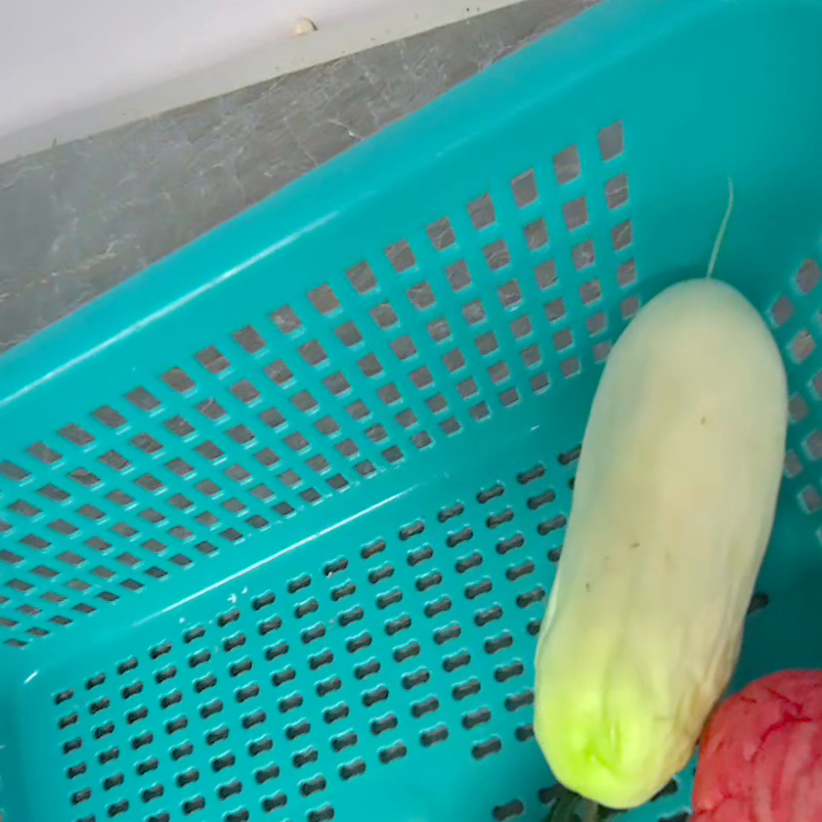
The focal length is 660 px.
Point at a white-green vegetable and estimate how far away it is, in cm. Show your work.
Pixel: (685, 434)
Opposite edges: (569, 522), (758, 564)
Size in the image = √((758 - 569)² + (564 - 522)²) = 194 px
True size ≈ 4.6 cm
Distance from the camera = focal length × true size / size in the image = 660 × 4.6 / 194 = 15.6 cm
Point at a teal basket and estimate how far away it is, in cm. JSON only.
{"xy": [151, 601], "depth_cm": 24.7}
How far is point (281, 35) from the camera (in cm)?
30.9
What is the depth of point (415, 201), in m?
0.145
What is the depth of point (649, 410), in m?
0.164
